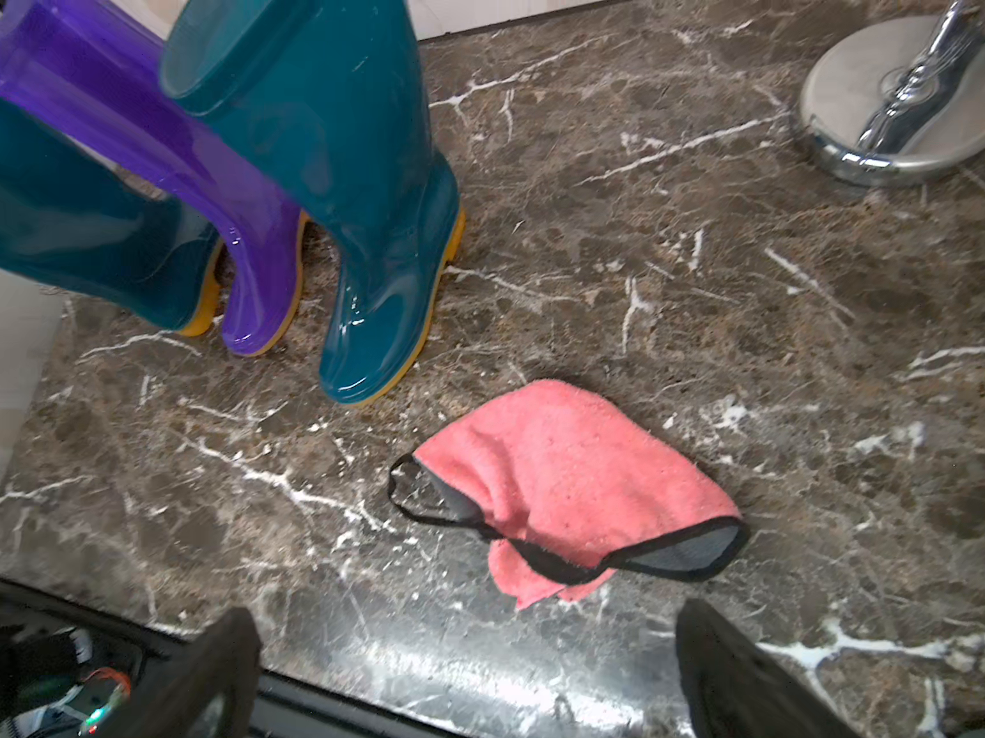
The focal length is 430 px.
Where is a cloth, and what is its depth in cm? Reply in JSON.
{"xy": [585, 499], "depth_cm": 32.9}
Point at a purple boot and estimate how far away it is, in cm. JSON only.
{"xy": [69, 59], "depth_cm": 36.1}
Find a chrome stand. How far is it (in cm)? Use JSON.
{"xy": [897, 121], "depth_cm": 35.0}
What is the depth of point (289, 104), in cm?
24.4
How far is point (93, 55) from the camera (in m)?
0.37
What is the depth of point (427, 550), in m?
0.40
